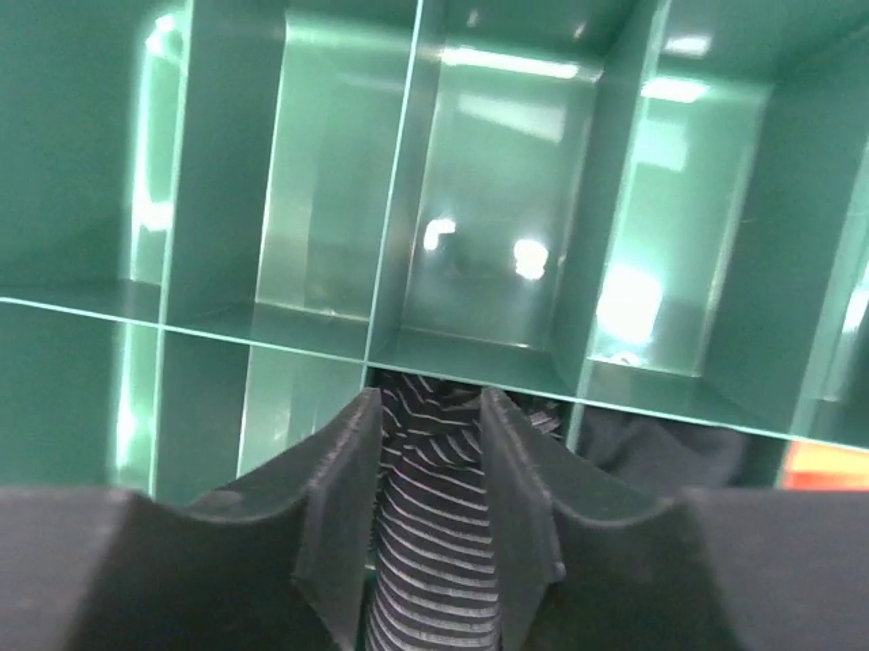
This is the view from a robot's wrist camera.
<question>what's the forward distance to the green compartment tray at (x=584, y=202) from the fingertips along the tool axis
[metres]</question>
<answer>0.07</answer>
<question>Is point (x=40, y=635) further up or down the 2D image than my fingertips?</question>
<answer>down</answer>
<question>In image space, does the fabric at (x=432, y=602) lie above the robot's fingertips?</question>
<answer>no</answer>
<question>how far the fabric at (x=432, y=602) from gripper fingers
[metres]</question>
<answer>0.06</answer>
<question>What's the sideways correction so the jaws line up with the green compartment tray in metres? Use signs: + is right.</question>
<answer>0.05</answer>
